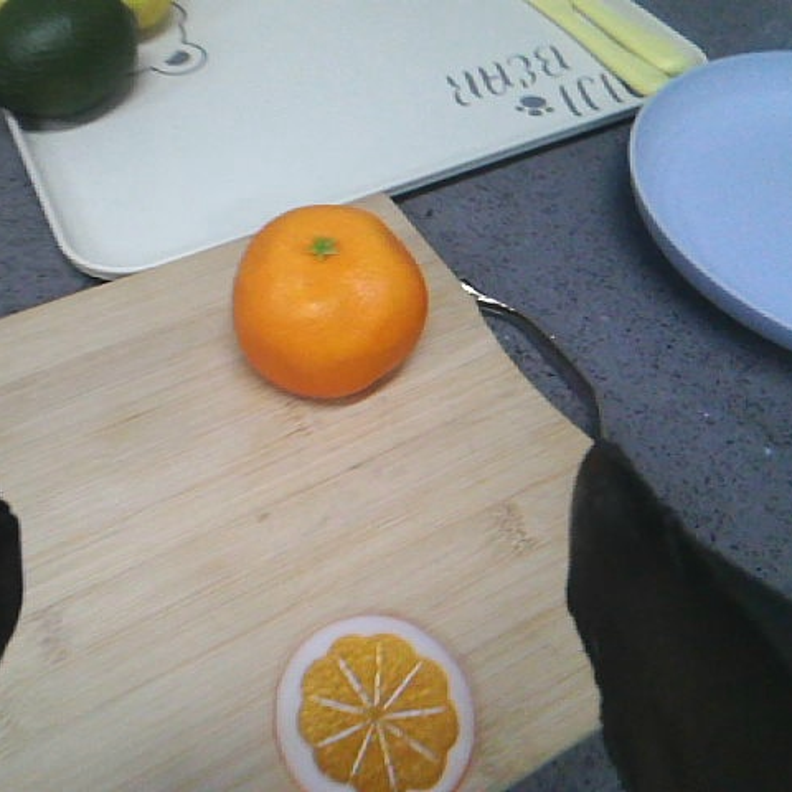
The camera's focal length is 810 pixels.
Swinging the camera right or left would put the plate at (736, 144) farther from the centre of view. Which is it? Left
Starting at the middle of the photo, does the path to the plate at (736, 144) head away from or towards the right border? Towards
